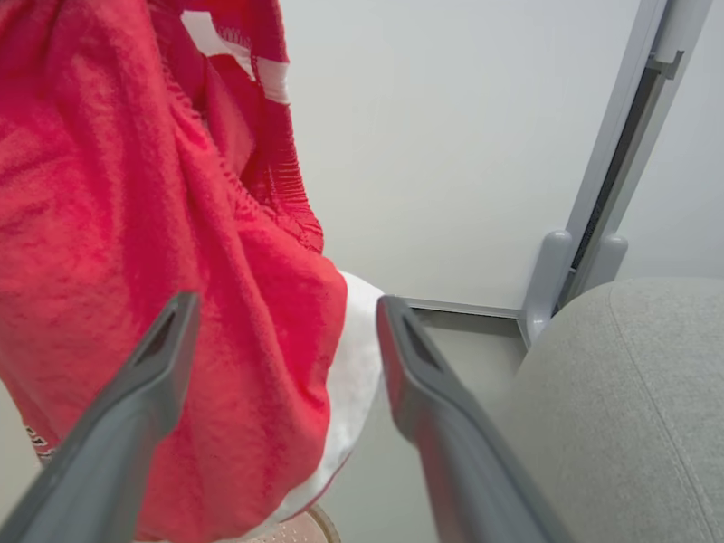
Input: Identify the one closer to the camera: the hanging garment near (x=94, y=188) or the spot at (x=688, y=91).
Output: Depth-wise, of the hanging garment near (x=94, y=188) and the spot at (x=688, y=91), the nearer is the hanging garment near (x=94, y=188).
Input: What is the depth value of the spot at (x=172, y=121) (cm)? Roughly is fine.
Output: The distance between the lens and the spot at (x=172, y=121) is 12 centimetres.
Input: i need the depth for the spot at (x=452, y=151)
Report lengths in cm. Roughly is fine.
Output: The camera is separated from the spot at (x=452, y=151) by 68 centimetres.
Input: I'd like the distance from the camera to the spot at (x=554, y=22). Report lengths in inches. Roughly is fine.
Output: The distance from the camera to the spot at (x=554, y=22) is 23 inches.
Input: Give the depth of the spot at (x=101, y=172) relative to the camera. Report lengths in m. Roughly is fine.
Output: The distance from the camera to the spot at (x=101, y=172) is 0.11 metres.
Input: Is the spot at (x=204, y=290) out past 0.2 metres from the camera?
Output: no
